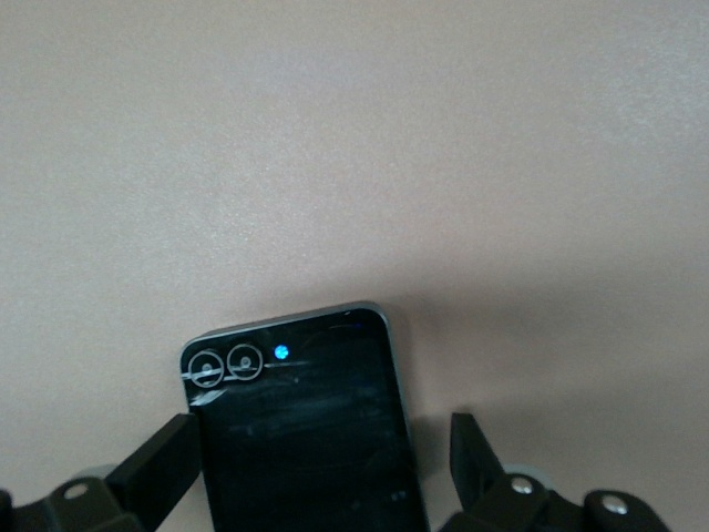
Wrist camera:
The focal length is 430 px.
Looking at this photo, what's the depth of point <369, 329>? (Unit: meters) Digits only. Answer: 0.144
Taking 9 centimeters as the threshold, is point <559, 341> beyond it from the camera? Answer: Yep.
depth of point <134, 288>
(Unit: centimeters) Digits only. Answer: 15.8
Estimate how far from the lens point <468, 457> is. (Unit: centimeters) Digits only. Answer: 12.5
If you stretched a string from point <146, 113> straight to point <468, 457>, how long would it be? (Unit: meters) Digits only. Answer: 0.160
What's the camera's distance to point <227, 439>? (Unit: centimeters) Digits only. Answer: 14.3
